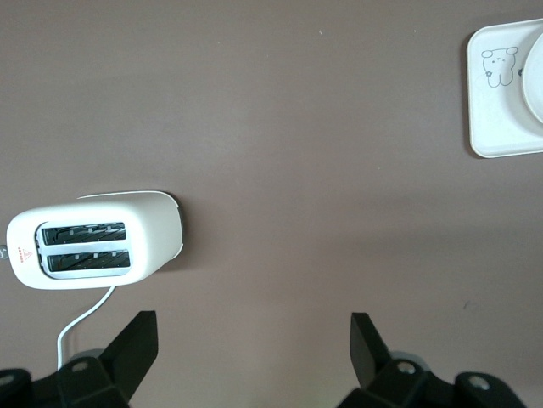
If I drew a straight line from the white two-slot toaster at pixel <94, 240> to point <181, 98>, how long would it be?
A) 5.9 inches B) 11.4 inches
Answer: B
What's the camera depth reading for point <498, 279>?
A) 42.7 inches B) 24.2 inches C) 13.7 inches
Answer: B
Compute the depth of the white two-slot toaster at pixel <94, 240> in camera coordinates.
A) 42.8 inches B) 89.0 inches C) 20.6 inches D) 185.2 inches
Answer: C
Let me check the distance from point <498, 279> to point <491, 367>.
A) 12.2 inches B) 21.1 inches C) 7.0 inches
Answer: C
Let me know the depth of point <181, 98>.
A) 23.6 inches B) 46.4 inches
Answer: A
depth from camera for point <491, 367>
A) 6.9 inches B) 25.1 inches C) 10.7 inches D) 16.4 inches
Answer: B
the camera and point <432, 44> more than 50 inches apart?
A) No B) Yes
Answer: A
From point <105, 104>, how far is point <48, 117>?
A) 6.6 inches B) 4.5 inches
Answer: B
